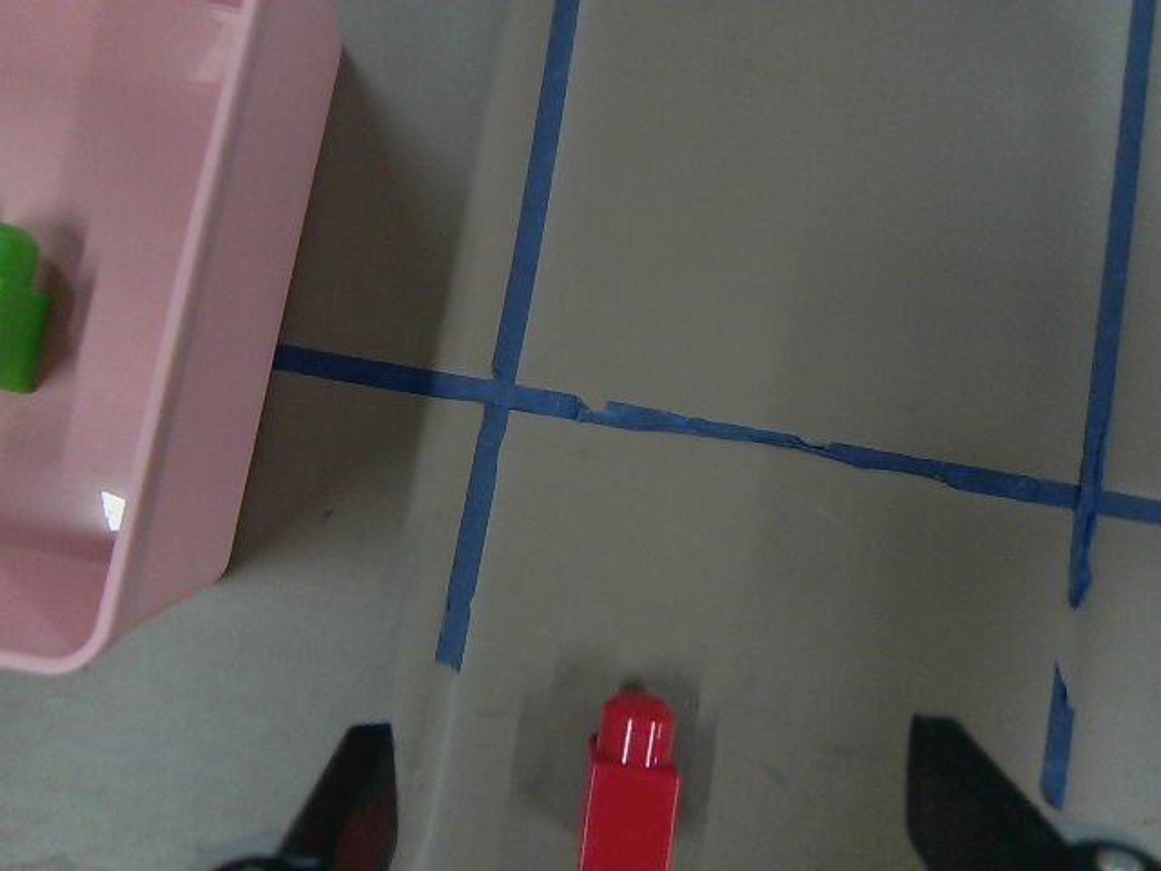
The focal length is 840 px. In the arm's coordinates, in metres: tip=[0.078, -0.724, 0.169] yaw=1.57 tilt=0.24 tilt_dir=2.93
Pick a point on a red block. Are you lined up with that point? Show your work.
Red block: pixel (630, 802)
Where the gripper would land: (597, 641)
Offset right in the picture ~ 0.008 m
Offset up in the picture ~ -0.051 m
Picture right, in the arm's axes = (cos(yaw), sin(yaw)) = (cos(1.57), sin(1.57)) = (0.001, 1.000)
Picture up, in the arm's axes = (-sin(yaw), cos(yaw)) = (-1.000, 0.001)
Move = offset right * picture right + offset up * picture up = 0.008 * (0.001, 1.000) + (-0.051) * (-1.000, 0.001) = (0.051, 0.008) m
Target = tip + move = (0.078, -0.724) + (0.051, 0.008) = (0.129, -0.716) m
Distance to move = sqrt(0.051**2 + 0.008**2) = 0.052 m
Lined up (within 0.02 m)? 0.052 >= 0.02, so no
